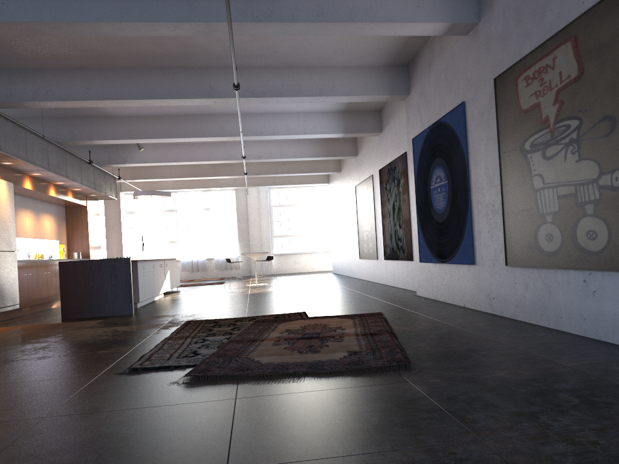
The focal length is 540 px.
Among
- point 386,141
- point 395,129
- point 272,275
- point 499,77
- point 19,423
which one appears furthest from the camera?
point 272,275

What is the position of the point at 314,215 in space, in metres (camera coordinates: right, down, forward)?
(-0.78, -1.25, 23.61)

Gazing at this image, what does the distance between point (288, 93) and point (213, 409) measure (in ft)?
22.2

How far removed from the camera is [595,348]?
13.5 feet

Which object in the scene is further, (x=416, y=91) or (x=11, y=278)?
(x=11, y=278)

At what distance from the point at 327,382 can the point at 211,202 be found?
66.0 feet

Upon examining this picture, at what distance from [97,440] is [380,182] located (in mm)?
10380

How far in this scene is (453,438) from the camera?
240 centimetres

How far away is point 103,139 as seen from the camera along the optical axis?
1122 cm

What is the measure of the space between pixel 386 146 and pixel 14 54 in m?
7.10

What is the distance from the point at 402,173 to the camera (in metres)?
10.7

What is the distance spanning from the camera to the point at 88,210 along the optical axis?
14255 mm

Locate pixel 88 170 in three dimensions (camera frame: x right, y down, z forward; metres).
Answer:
(-5.84, -1.77, 12.83)

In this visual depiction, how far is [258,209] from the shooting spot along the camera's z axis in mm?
22846

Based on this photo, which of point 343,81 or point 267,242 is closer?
point 343,81

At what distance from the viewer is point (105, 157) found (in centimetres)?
1401

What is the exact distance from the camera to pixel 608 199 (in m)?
4.21

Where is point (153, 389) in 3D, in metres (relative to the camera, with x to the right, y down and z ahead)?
(-1.22, 0.99, 3.64)

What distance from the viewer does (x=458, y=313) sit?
6.67 metres

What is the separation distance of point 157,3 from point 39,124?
6670 millimetres

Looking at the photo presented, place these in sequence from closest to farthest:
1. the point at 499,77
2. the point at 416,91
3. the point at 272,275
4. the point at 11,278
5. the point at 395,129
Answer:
the point at 499,77
the point at 416,91
the point at 11,278
the point at 395,129
the point at 272,275

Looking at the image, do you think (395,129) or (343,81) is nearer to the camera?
(343,81)

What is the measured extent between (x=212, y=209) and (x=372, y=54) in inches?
607
